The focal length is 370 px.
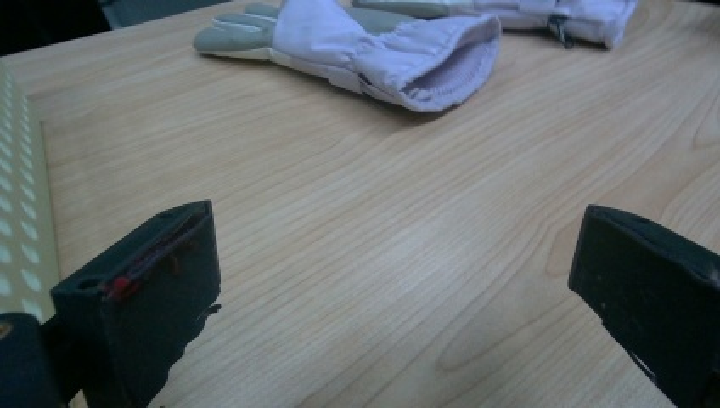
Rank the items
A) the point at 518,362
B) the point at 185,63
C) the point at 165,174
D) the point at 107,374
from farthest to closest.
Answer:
the point at 185,63 → the point at 165,174 → the point at 518,362 → the point at 107,374

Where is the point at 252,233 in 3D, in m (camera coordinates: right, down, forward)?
(-0.049, 0.013, 0.169)

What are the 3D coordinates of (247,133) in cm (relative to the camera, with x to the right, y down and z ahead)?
(-7.1, -4.4, 23.0)

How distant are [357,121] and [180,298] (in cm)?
17.9

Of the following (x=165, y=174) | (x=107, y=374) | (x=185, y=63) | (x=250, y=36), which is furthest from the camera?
(x=185, y=63)

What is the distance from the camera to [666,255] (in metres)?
0.065

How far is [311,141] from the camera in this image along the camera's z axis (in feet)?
0.722

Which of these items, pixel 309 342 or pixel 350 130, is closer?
pixel 309 342

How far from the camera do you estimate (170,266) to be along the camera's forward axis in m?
0.068

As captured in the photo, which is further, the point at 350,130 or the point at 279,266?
the point at 350,130

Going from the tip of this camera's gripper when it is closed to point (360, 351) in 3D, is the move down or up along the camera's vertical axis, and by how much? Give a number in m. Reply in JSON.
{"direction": "down", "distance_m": 0.043}

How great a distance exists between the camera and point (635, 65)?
266mm

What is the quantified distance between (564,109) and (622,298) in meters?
0.188

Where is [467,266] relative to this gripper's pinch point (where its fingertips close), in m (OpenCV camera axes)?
(0.034, 0.018, 0.036)

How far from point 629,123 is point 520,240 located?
0.124 metres

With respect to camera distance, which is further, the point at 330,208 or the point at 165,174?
the point at 165,174

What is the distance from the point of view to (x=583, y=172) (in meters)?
0.186

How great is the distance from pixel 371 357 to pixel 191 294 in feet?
0.233

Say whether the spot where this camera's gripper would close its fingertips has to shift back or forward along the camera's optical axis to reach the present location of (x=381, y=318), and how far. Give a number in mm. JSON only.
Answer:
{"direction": "forward", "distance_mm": 21}

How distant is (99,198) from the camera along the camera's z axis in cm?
19.3

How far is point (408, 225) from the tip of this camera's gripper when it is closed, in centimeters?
5.5

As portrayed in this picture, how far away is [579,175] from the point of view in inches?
7.28

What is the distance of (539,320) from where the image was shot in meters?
0.131

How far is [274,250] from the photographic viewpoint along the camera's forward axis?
0.161m

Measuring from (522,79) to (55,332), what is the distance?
282 millimetres

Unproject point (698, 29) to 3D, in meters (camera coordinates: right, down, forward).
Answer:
(0.279, -0.144, 0.303)

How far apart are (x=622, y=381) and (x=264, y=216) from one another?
151 millimetres
